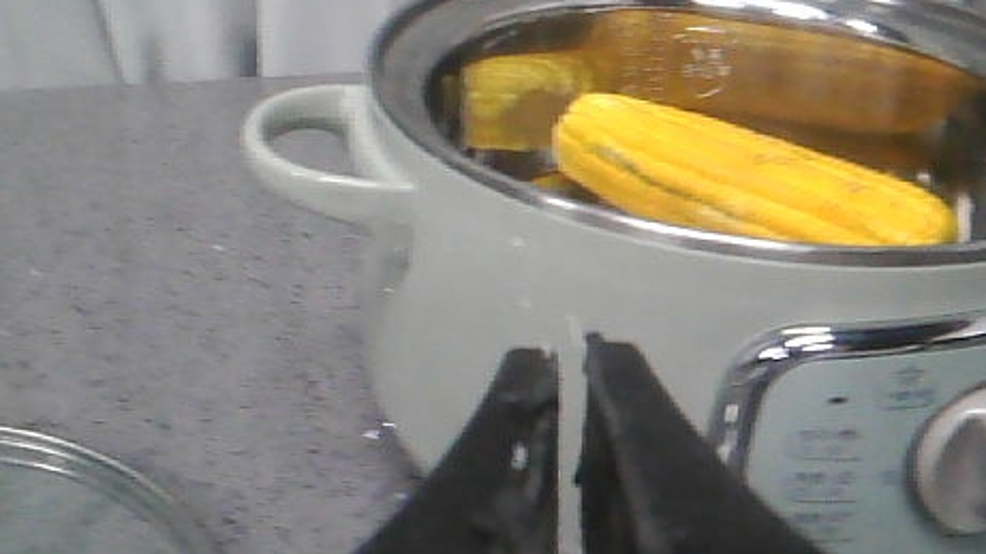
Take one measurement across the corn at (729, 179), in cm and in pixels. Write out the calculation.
True span ≈ 15.5 cm
Edges: (555, 136), (955, 236)
Span in the image = √((955 − 555)² + (236 − 136)²) = 412 px
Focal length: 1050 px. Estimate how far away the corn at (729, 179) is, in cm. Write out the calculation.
Distance = focal length × true span / span in the image = 1050 × 15.5 / 412 = 39.5 cm
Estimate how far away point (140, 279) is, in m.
0.463
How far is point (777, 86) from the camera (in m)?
0.428
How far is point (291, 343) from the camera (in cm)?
42.9
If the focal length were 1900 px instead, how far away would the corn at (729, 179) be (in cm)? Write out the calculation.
Distance = focal length × true span / span in the image = 1900 × 15.5 / 412 = 71.5 cm
